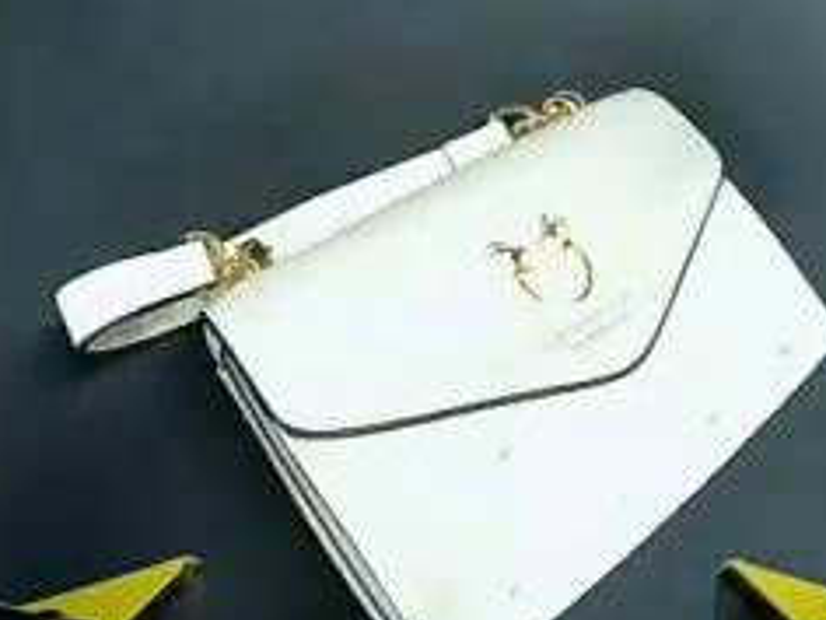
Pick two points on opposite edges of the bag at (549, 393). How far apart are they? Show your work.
Physical size ~ 13.5 cm
Opposite edges: (411, 196), (649, 534)
Size in the image = sqrt((649 - 411)**2 + (534 - 196)**2) = 413 px
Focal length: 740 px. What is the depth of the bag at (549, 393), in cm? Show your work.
Depth = focal length * physical size / size in the image = 740 * 13.5 / 413 = 24.2 cm
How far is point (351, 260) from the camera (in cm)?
22.9
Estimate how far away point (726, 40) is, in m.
0.391
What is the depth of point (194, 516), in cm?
23.7
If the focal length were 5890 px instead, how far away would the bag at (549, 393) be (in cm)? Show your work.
Depth = focal length * physical size / size in the image = 5890 * 13.5 / 413 = 192.5 cm
